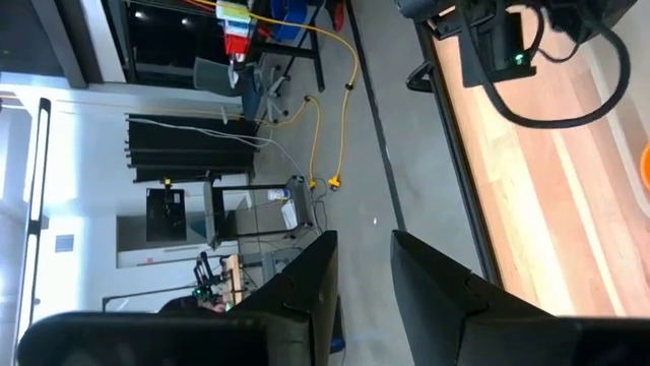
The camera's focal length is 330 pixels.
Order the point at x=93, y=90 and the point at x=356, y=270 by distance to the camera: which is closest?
the point at x=356, y=270
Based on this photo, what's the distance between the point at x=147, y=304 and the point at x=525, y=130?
387 cm
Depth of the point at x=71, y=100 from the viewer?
415 cm
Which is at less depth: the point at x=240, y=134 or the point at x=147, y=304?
the point at x=147, y=304
